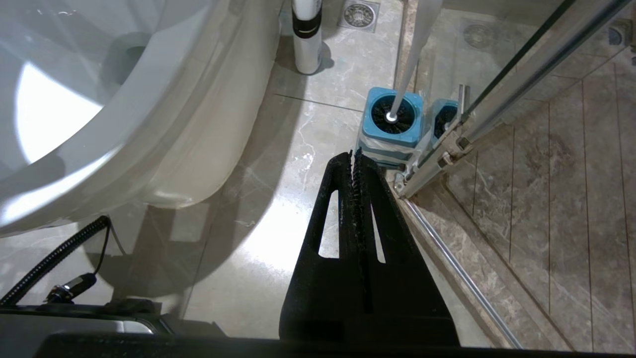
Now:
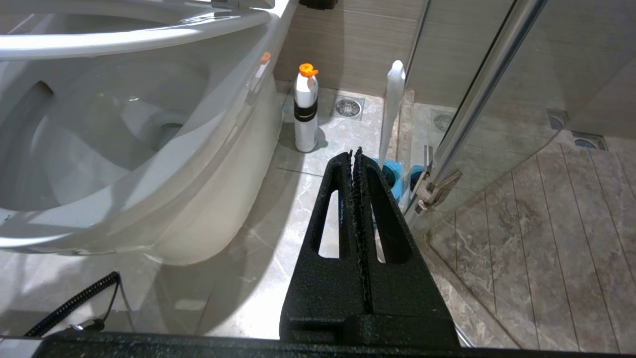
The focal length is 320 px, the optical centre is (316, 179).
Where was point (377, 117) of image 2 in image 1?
[395, 28]
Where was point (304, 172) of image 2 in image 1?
[306, 99]
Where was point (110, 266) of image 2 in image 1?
[98, 208]
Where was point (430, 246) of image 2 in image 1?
[446, 188]
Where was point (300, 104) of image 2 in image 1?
[300, 16]
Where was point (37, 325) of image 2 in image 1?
[32, 270]
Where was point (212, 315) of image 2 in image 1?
[210, 260]
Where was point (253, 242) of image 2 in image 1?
[250, 182]
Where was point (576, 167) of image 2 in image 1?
[628, 93]
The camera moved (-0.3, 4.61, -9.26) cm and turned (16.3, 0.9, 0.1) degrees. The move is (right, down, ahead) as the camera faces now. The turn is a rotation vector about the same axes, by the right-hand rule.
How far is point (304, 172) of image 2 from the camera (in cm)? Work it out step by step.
Match in image 1: (306, 99)
Lens distortion: small
Corrected for the turn = (306, 99) rotated by (-16.3, -0.9, -0.1) degrees = (301, 192)
Disparity in y = 192 - 172 = 20 px
Pixels from centre = 192 - 179 = 13 px
Depth = (focal length · move down - pixels from centre · move ahead) / disparity = (320 · 4.61 - 13 · (-9.26)) / 20 = (1475.2 - (-120.38)) / 20 = 1595.58 / 20 = 79.8 cm
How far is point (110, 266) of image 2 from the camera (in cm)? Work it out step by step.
Match in image 1: (98, 208)
Lens distortion: small
Corrected for the turn = (98, 208) rotated by (-16.3, -0.9, -0.1) degrees = (75, 306)
Disparity in y = 306 - 266 = 40 px
Pixels from centre = 306 - 179 = 127 px
Depth = (focal length · move down - pixels from centre · move ahead) / disparity = (320 · 4.61 - 127 · (-9.26)) / 40 = (1475.2 - (-1176.02)) / 40 = 2651.22 / 40 = 66.3 cm
